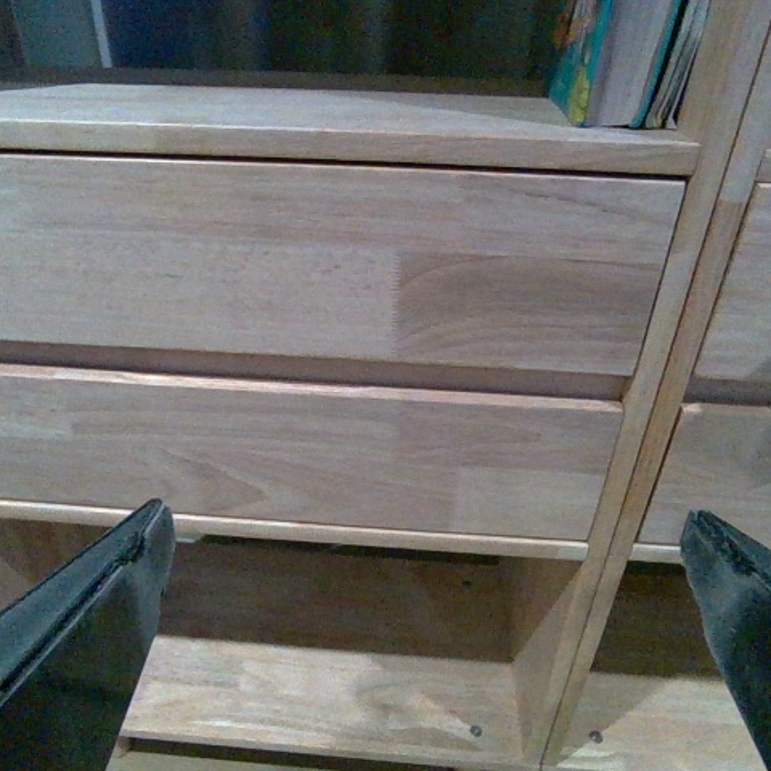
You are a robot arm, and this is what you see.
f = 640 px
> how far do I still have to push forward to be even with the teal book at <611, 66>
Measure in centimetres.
33.8 cm forward.
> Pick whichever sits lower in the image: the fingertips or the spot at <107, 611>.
The spot at <107, 611> is lower in the image.
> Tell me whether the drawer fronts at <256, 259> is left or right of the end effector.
Left, I think.
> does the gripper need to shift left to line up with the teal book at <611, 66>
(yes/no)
no
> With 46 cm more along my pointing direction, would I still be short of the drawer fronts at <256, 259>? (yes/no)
no
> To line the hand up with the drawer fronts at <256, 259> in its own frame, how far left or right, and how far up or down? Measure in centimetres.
The gripper should go 7.9 cm left and 5.9 cm down.
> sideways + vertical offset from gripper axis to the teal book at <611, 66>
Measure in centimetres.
Aligning the claw with the teal book at <611, 66> in the gripper frame takes 13.3 cm right and 4.9 cm up.
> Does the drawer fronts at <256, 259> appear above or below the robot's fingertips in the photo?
The drawer fronts at <256, 259> appears above the robot's fingertips in the photo.
